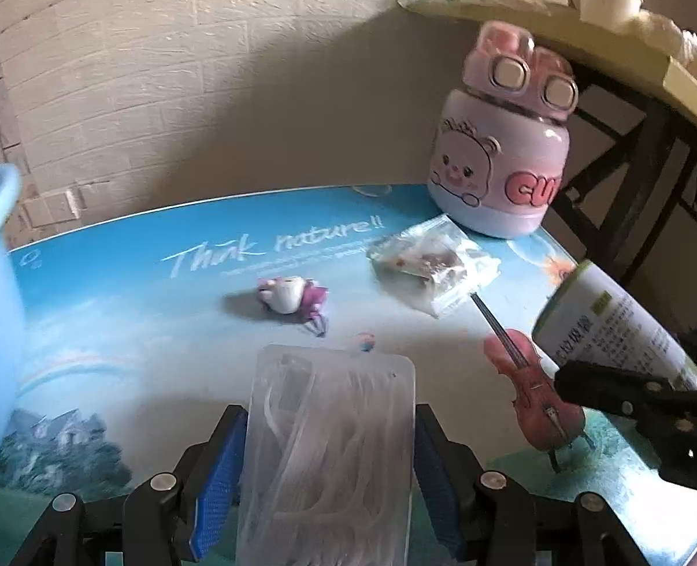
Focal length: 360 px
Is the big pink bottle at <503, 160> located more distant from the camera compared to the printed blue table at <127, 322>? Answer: yes
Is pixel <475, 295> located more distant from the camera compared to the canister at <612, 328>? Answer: yes
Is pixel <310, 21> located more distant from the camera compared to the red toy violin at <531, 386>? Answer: yes
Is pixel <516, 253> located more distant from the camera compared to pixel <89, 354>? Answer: yes
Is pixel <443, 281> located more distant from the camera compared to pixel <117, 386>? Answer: yes
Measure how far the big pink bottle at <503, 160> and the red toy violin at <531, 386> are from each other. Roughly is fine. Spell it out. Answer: one hundred forty-four millimetres
